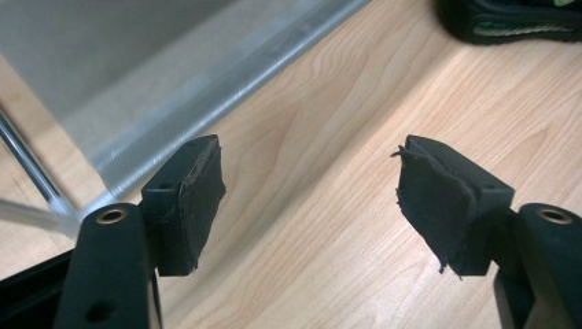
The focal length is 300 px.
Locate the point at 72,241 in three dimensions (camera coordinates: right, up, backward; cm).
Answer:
(-14.2, -5.0, -19.1)

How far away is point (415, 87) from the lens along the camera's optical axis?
0.772 feet

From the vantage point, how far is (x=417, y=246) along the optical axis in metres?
0.194

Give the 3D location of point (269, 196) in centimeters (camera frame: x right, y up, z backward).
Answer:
(-1.5, -2.2, -20.3)

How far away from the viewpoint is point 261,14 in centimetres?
25.5

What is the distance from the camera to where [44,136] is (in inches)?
8.41

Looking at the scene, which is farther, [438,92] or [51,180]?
[438,92]

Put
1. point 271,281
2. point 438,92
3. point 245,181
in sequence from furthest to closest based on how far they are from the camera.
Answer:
point 438,92, point 245,181, point 271,281

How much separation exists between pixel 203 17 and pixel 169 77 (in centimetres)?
6.5

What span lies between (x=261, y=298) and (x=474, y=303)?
132 mm

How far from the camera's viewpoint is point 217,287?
0.601 feet

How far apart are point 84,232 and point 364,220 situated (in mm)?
165

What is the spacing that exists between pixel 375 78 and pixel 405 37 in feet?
0.170

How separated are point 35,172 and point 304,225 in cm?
18.2

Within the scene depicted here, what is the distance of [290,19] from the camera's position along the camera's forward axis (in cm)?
25.4

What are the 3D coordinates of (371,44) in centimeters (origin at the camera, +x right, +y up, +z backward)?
(6.7, 10.1, -24.9)

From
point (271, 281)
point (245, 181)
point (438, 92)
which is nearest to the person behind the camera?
point (271, 281)

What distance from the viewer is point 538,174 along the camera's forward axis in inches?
8.37

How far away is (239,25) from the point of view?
25.1 cm

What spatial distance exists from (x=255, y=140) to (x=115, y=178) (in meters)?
0.099

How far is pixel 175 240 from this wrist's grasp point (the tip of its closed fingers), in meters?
0.052

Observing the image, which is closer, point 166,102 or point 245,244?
point 245,244

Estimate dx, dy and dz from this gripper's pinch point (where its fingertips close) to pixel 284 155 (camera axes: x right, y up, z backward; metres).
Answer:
(-0.009, 0.002, -0.106)

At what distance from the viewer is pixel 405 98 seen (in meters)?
0.232

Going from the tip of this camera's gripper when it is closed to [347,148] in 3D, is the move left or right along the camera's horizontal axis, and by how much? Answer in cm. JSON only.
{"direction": "right", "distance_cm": 3.6}

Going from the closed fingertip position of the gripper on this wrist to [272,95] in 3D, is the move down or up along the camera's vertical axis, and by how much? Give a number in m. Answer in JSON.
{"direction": "up", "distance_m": 0.049}
